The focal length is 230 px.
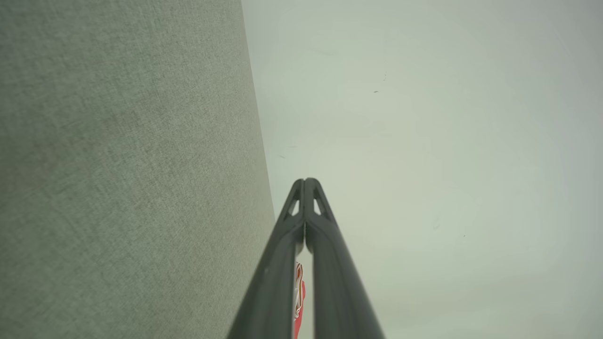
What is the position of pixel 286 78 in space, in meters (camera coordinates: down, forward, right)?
(-0.170, 0.380, -0.028)

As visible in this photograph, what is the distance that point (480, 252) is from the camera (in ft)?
1.487

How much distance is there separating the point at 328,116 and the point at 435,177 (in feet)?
0.666

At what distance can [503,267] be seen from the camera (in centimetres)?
47.0

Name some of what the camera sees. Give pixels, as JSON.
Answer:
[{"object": "garment", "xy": [299, 292]}]

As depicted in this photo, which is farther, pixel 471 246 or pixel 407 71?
pixel 471 246

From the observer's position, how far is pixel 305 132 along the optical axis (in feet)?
1.344

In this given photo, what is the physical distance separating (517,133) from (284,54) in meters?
0.409

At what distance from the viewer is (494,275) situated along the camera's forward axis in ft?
1.564

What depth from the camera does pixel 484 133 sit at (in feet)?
1.193

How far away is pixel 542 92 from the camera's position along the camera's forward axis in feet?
1.154

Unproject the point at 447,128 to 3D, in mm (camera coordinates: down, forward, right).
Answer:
(-84, 365, 235)

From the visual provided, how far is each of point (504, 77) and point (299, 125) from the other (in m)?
0.331

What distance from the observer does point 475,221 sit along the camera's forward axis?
0.429m

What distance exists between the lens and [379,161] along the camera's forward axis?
399 mm

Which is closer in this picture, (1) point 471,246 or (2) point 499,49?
(2) point 499,49

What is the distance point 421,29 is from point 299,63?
7.38 inches
